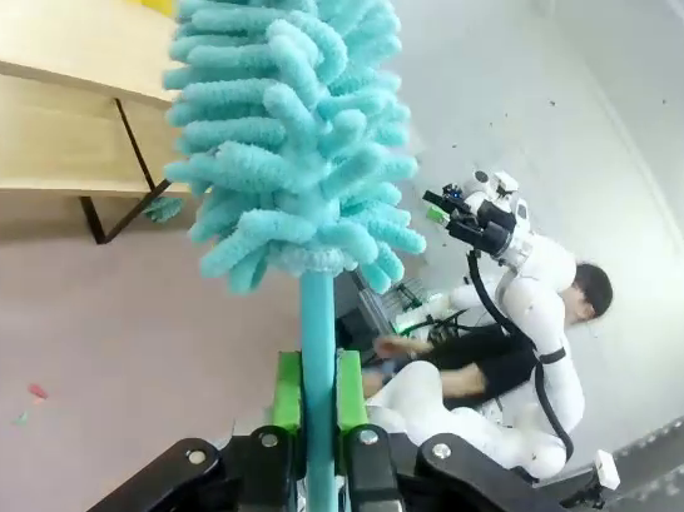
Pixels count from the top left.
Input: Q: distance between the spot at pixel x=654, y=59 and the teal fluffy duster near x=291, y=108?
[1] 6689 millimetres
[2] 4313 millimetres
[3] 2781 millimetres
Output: 3
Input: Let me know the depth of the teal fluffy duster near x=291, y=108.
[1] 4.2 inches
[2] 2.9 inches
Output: 1
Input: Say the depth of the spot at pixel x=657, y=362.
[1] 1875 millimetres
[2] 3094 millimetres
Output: 2
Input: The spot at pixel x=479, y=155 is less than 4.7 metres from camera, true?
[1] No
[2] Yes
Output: 2
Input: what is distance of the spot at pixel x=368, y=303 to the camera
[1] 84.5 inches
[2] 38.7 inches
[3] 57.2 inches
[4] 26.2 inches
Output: 1
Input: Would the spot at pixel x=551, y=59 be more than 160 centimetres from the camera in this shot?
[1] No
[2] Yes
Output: 2
